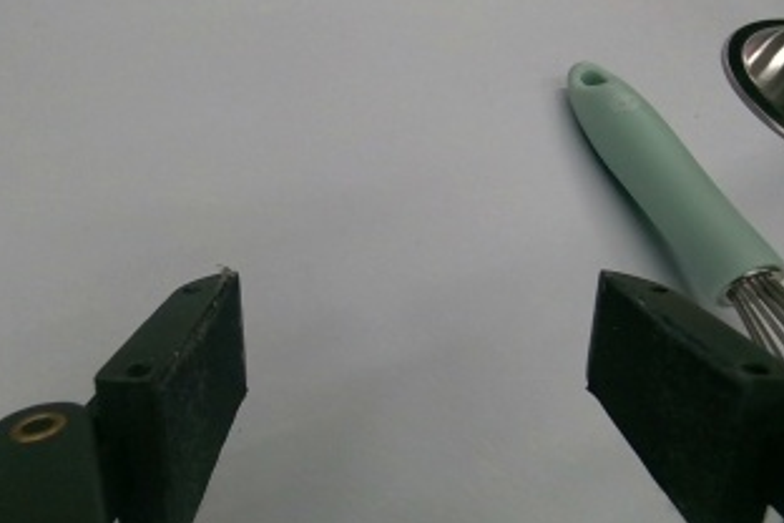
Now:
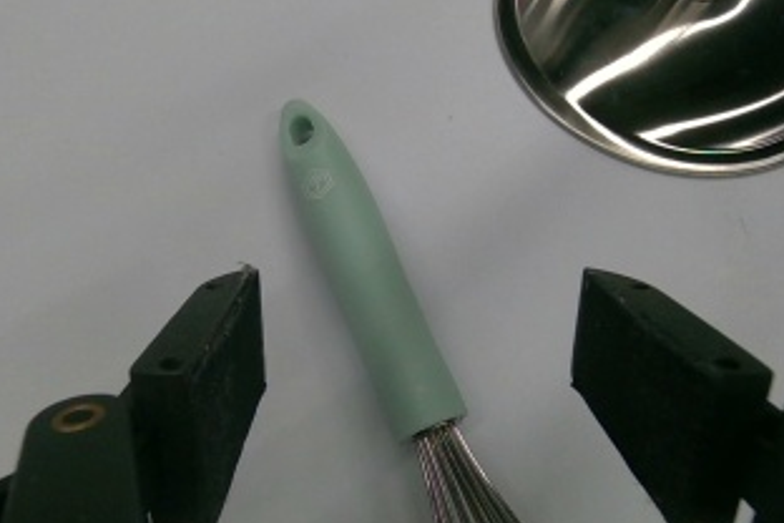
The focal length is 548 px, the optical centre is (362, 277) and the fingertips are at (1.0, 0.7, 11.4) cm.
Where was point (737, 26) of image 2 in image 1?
out of view
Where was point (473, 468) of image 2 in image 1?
out of view
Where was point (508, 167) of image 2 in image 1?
[753, 159]
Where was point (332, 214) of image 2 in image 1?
[637, 123]
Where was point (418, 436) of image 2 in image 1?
[736, 282]
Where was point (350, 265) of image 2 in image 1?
[651, 155]
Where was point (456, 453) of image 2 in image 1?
[777, 290]
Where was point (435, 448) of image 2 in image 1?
[756, 288]
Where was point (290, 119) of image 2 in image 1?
[580, 72]
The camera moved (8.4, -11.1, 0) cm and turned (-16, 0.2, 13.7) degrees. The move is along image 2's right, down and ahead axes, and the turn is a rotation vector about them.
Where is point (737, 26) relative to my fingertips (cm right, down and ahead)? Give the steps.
Same point in image 1: out of view, so can't triangulate
Depth ≈ 22.0 cm
Right of the camera ≈ 15.3 cm
Down from the camera ≈ -10.2 cm
From the fingertips = (right, down, depth) - fingertips = (15.3, -10.2, 22.0) - (1.0, 0.7, 11.4) = (14.3, -10.9, 10.6) cm
If I closed now, would that point be between the fingertips? no
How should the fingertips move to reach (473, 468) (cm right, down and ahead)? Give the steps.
Same point in image 1: out of view, so can't triangulate
Depth ≈ 14.5 cm
Right of the camera = (x - centre x) * depth / focal length = (473 - 362) * 14.5 / 548 = 2.9 cm
Down from the camera = (y - centre y) * depth / focal length = (468 - 277) * 14.5 / 548 = 5.1 cm
From the fingertips = (right, down, depth) - fingertips = (2.9, 5.1, 14.5) - (1.0, 0.7, 11.4) = (1.9, 4.4, 3.1) cm
If I closed now, would that point be between the fingertips? no
